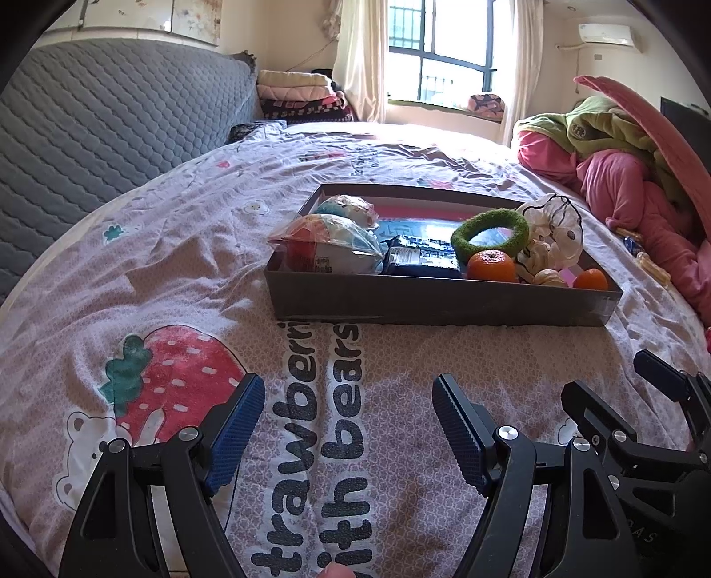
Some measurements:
What depth does the camera see the spot at (551, 231) at?
=> 20.9 centimetres.
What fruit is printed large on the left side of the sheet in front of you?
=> A strawberry
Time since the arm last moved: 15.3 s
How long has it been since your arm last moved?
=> My arm last moved 15.3 seconds ago.
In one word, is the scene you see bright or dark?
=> Bright
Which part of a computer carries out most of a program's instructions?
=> The processor (CPU)
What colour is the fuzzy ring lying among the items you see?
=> Green
Give me the direct distance from the dark blue packet at (422, 260) to the strawberry bedsheet at (186, 248).
=> 22.3 centimetres.
